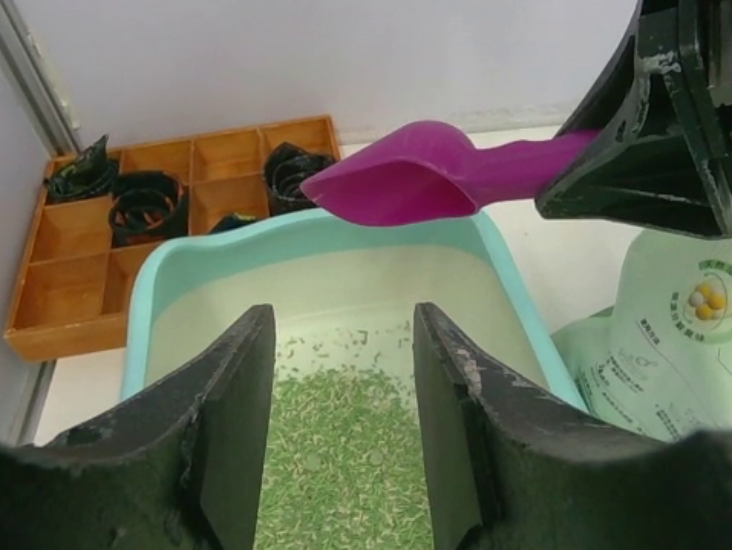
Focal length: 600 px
**Question:** Report the depth value at the orange tray at 81,278.
**Answer:** Around 612 millimeters

**Question:** Give the depth of the spot at pixel 720,273 relative to the camera.
**Answer:** Around 344 millimeters

**Question:** How far does the camera sit from the spot at pixel 153,288?
**Answer:** Around 431 millimeters

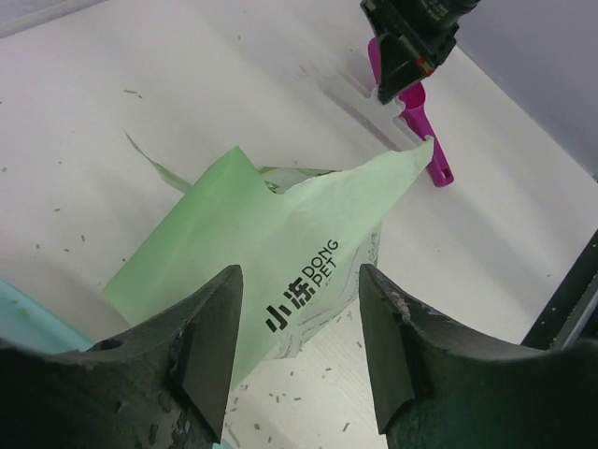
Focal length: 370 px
**Question:** Report the depth value at the spot at pixel 328,307.
**Answer:** Around 291 millimeters

**Question:** Give the depth of the pale green bag at 280,243 relative to the camera.
**Answer:** Around 205 millimeters

**Question:** How far does the camera sit from the spot at pixel 507,123?
**Answer:** Around 586 millimeters

